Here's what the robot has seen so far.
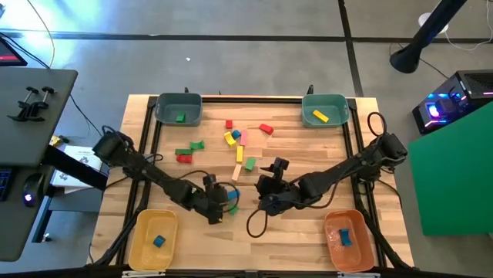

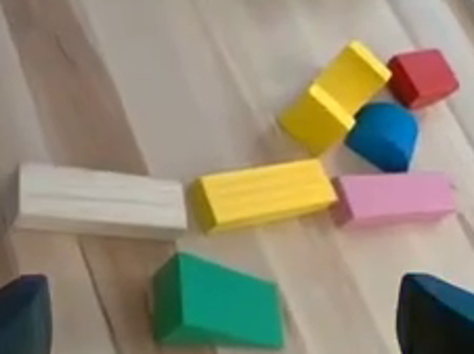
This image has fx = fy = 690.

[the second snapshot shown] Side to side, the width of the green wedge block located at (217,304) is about 3.5 cm.
